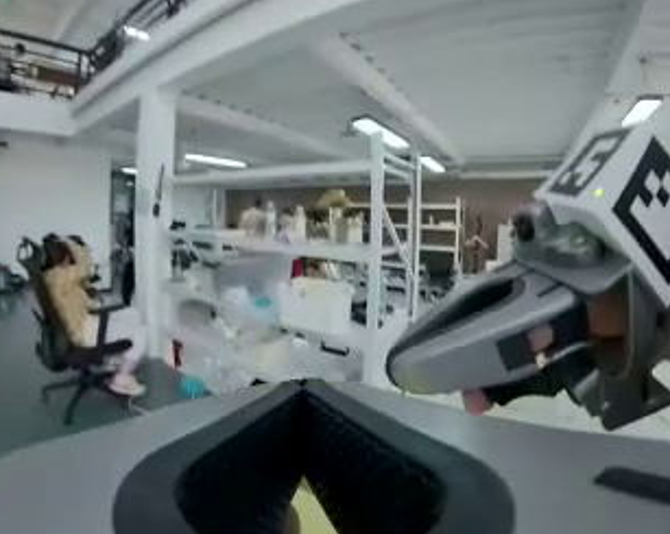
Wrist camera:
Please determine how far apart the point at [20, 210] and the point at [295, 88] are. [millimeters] 4800 millimeters
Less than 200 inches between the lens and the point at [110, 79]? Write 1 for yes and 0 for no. 1
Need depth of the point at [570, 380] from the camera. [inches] 6.7 inches
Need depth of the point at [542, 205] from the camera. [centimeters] 18.9 centimeters
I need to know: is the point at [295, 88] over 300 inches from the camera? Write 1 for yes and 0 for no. 0
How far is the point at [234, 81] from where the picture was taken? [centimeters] 287.0 centimeters
